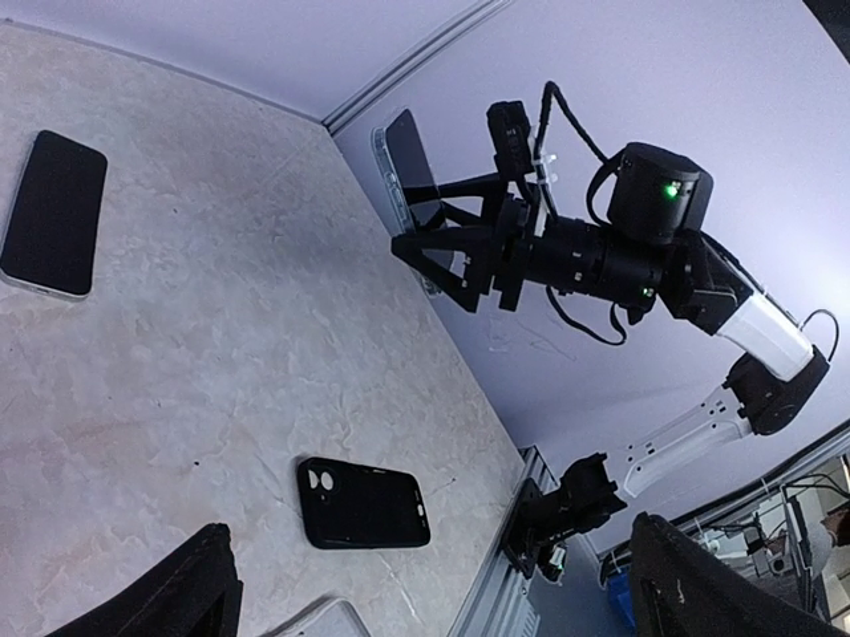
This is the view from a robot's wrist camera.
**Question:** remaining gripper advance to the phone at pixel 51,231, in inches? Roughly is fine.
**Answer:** It's 7 in.

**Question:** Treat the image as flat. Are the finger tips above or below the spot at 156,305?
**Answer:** The finger tips appear below the spot at 156,305 in the image.

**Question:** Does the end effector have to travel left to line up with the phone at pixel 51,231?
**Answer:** Yes

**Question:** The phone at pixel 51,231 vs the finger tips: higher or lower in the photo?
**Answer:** In the photo, the phone at pixel 51,231 appears higher than the finger tips.

